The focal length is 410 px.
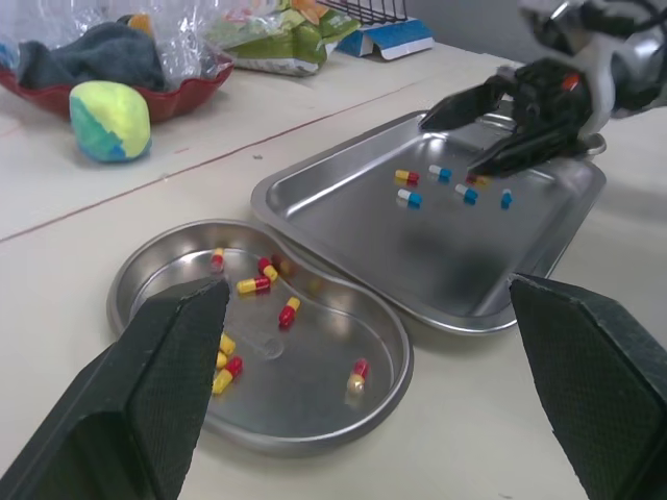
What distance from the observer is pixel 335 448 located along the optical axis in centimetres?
18.3

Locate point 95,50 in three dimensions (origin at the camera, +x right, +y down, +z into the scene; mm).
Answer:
(-231, -194, 388)

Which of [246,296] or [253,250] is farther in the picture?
[253,250]

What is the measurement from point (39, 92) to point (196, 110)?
0.152 meters

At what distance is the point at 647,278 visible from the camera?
30.1cm

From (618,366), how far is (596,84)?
0.928ft

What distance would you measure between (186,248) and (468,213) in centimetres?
23.3

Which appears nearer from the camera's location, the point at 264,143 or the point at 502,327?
the point at 502,327

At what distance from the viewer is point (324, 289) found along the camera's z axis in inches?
9.87

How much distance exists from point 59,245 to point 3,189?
0.098 metres

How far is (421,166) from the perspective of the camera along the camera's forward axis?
41.6 cm

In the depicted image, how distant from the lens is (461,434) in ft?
0.634

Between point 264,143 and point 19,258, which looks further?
point 264,143

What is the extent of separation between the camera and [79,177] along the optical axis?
0.341 m

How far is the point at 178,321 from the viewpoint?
71 mm

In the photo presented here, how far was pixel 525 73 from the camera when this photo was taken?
0.305 m

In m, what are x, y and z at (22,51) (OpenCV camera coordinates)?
(-0.274, -0.175, 0.352)

